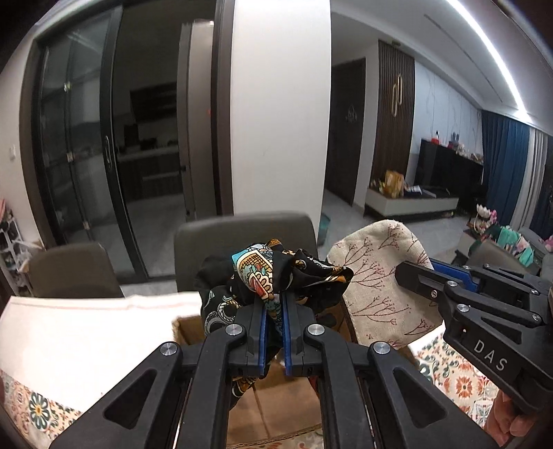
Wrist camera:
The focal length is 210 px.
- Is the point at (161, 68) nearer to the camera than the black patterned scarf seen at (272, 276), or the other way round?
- The black patterned scarf seen at (272, 276)
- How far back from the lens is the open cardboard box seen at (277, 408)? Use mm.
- 233 mm
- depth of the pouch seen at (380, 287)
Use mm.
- 138 mm
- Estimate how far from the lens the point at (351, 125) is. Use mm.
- 2512 mm
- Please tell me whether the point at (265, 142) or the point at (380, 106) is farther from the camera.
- The point at (380, 106)
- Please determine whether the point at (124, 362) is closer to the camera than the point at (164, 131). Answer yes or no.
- Yes
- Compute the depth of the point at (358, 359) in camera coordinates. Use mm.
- 64 mm
